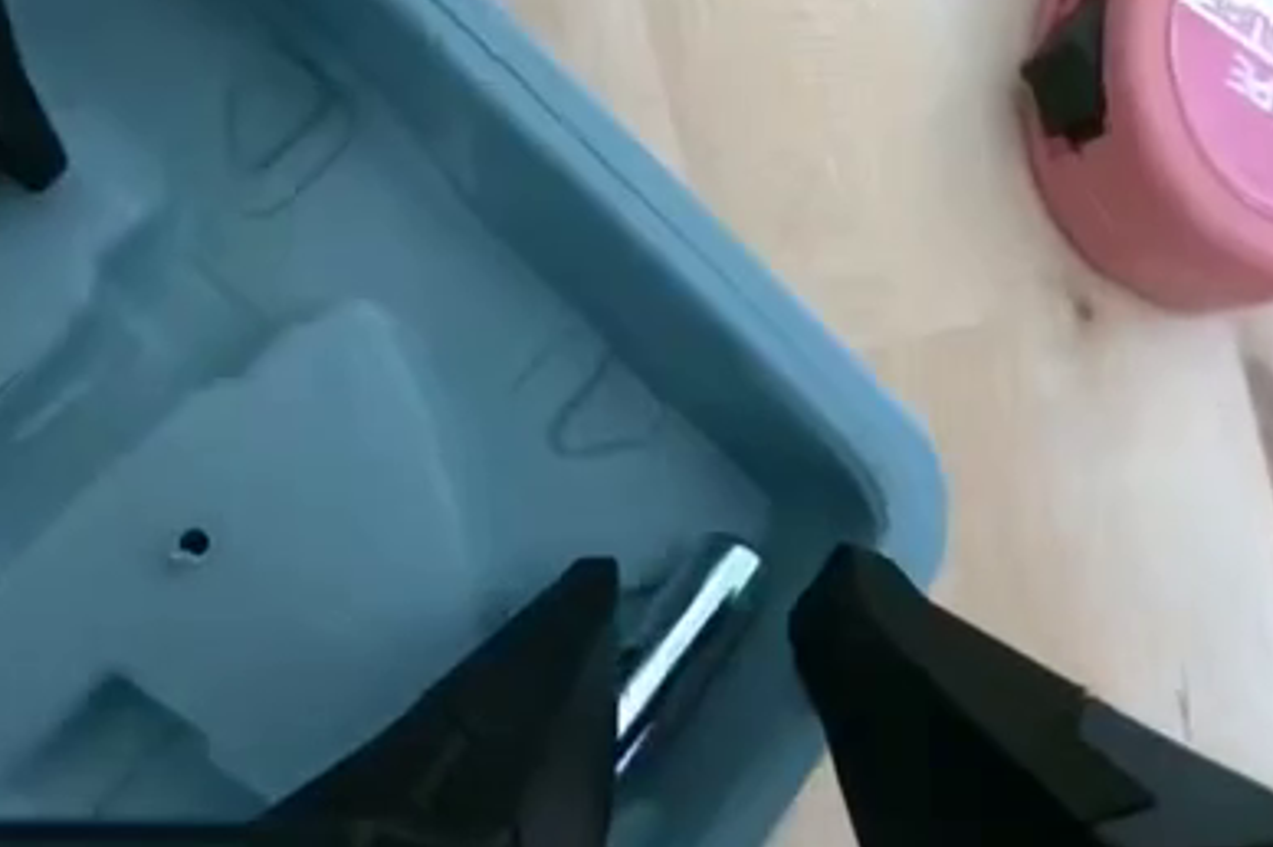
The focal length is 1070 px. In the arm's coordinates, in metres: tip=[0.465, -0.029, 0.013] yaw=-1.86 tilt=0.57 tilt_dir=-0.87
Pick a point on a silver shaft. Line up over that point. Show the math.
Silver shaft: pixel (700, 605)
Spot straight below the gripper: (705, 596)
Error right in the picture ≈ 0.000 m
Error up in the picture ≈ 0.000 m
Picture right, in the arm's axes = (cos(yaw), sin(yaw)) = (cos(-1.86), sin(-1.86)) = (-0.285, -0.958)
Picture up, in the arm's axes = (-sin(yaw), cos(yaw)) = (0.958, -0.285)
Move = error right · picture right + error up · picture up = 0.000 · (-0.285, -0.958) + 0.000 · (0.958, -0.285) = (0.000, 0.000) m
New position = tip + move = (0.465, -0.029) + (0.000, 0.000) = (0.465, -0.029) m
Distance to move = √(0.000² + 0.000²) = 0.000 m
Lined up before moving (within 0.02 m)? 0.000 < 0.02, so yes
